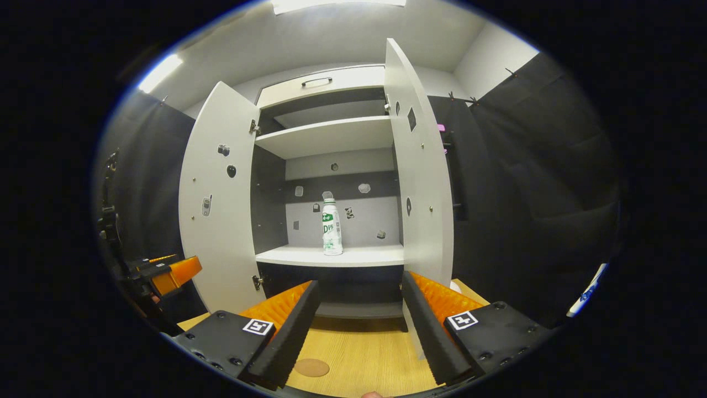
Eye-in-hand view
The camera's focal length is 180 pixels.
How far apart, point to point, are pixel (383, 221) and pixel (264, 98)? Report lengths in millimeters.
about 788 mm

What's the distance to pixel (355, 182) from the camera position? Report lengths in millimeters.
about 807 mm

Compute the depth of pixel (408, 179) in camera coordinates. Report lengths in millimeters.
about 373 mm

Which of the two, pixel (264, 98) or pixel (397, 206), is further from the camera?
pixel (397, 206)

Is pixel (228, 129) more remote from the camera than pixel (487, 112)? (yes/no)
no

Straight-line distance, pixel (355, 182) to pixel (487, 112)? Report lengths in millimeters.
about 1080 mm

